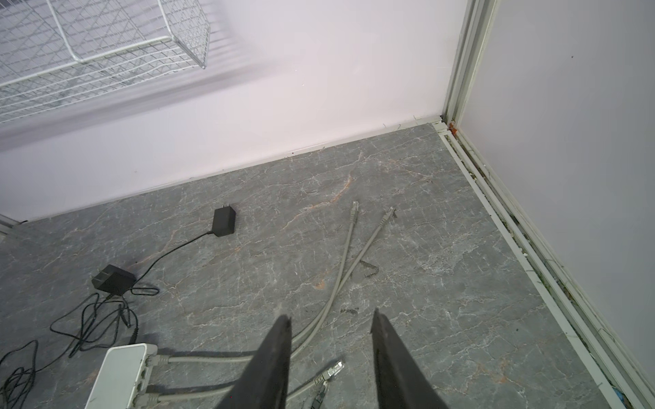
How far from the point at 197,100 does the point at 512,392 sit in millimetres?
665

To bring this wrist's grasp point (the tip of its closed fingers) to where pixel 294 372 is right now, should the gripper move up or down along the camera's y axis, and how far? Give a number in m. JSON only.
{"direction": "down", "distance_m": 0.178}

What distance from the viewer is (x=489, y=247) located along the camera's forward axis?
36.6 centimetres

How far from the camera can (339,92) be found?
502mm

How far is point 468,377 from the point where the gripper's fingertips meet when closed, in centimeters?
30.2

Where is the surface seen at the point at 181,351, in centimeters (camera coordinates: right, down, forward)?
(-23.4, 22.7, 35.9)

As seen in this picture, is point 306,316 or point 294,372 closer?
point 294,372

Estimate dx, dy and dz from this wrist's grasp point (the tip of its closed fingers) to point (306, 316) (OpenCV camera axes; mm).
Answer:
(-37, 124, 262)

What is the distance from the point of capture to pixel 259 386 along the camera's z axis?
64 mm

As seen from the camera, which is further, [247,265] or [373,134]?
[373,134]

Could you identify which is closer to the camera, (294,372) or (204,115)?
(294,372)

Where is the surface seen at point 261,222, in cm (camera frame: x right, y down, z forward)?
(-14.3, 5.0, 47.0)

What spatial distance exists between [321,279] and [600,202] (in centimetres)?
39.7

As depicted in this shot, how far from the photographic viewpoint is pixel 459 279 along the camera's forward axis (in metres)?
0.35

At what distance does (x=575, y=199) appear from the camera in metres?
0.33

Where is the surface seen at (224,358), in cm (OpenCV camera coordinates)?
(-15.4, 22.0, 33.3)

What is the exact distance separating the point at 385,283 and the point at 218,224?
330 millimetres

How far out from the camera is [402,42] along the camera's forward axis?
448mm

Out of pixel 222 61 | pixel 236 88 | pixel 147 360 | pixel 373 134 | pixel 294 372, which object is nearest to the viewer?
pixel 294 372

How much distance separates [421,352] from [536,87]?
406 mm

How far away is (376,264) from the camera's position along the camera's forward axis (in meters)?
0.38

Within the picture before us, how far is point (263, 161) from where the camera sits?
1.891 feet

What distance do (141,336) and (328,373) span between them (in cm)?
32.4

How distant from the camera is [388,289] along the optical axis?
0.36 meters

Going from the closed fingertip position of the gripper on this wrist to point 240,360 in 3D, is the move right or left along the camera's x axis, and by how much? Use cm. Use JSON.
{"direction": "left", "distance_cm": 13.0}

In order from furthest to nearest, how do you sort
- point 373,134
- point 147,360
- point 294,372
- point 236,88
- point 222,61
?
point 373,134, point 236,88, point 222,61, point 147,360, point 294,372

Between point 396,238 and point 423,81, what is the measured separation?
13.44 inches
